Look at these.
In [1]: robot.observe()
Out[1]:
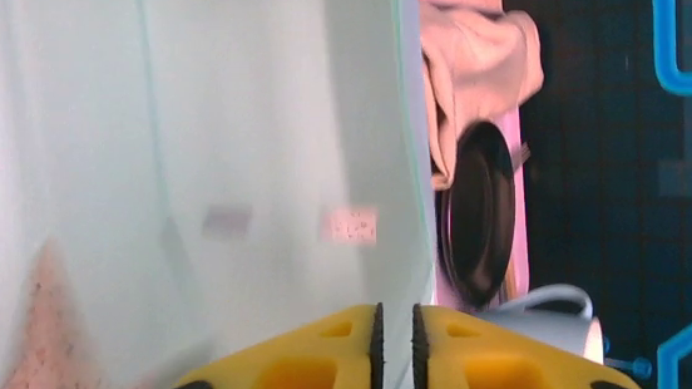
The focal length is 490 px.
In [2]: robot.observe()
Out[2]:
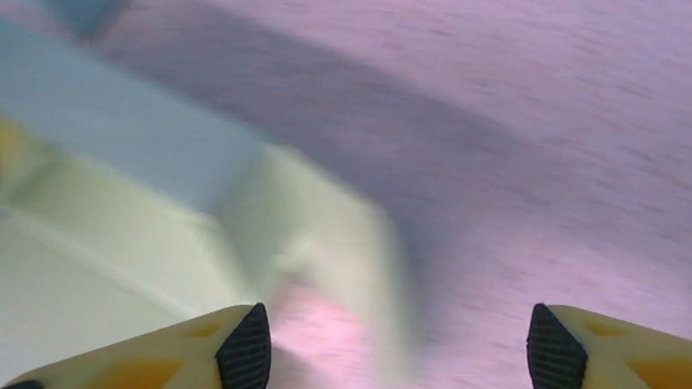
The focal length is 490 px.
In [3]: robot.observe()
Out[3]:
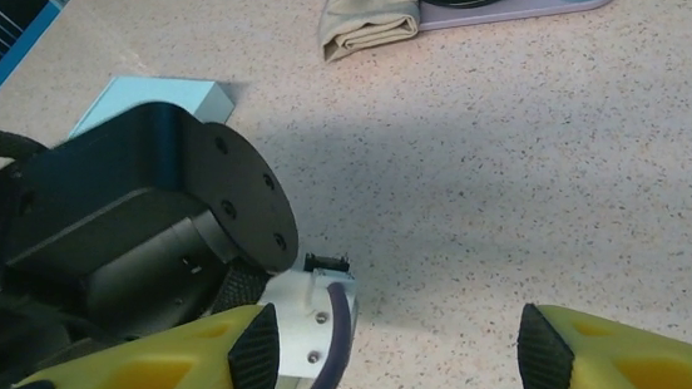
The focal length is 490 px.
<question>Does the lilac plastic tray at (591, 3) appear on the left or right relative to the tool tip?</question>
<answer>right</answer>
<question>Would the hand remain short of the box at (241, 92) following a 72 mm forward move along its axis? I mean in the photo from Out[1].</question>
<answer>yes</answer>
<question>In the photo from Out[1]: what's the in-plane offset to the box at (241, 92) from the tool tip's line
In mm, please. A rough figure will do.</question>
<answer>left: 63 mm; up: 4 mm</answer>
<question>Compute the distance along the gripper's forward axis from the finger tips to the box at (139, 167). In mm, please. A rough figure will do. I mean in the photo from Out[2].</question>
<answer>approximately 60 mm</answer>
